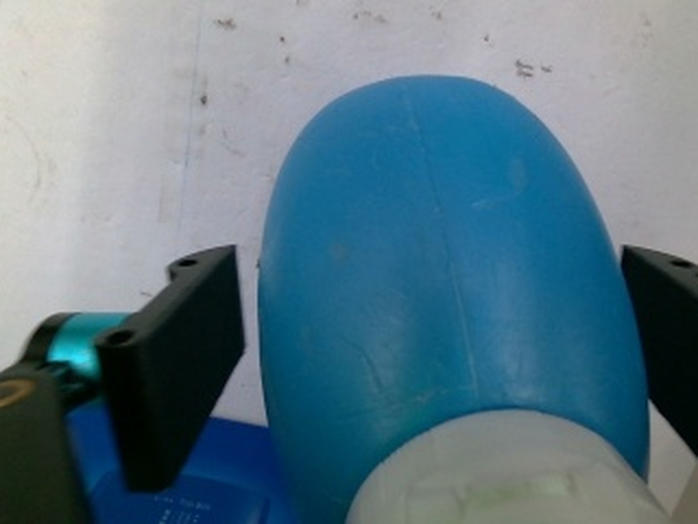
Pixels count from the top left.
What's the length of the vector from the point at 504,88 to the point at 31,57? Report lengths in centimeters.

19.7 centimeters

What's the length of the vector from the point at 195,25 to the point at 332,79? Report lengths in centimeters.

5.9 centimeters

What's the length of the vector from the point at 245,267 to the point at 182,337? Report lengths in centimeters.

14.7 centimeters

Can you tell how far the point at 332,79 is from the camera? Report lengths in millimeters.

201 millimeters

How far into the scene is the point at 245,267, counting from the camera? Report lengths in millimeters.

226 millimeters

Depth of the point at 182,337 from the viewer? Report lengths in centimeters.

8.1 centimeters

